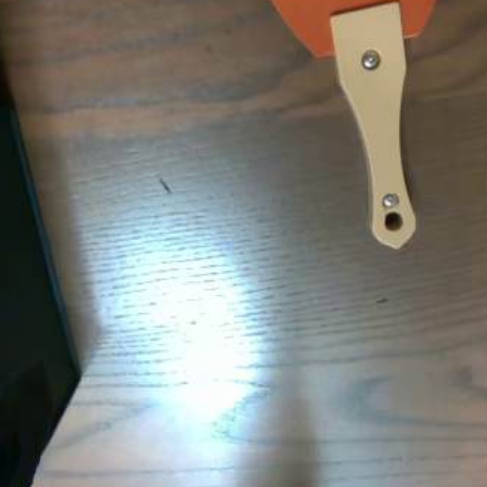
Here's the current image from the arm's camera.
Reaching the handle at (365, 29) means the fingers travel 41 mm right, 59 mm up and 178 mm forward.
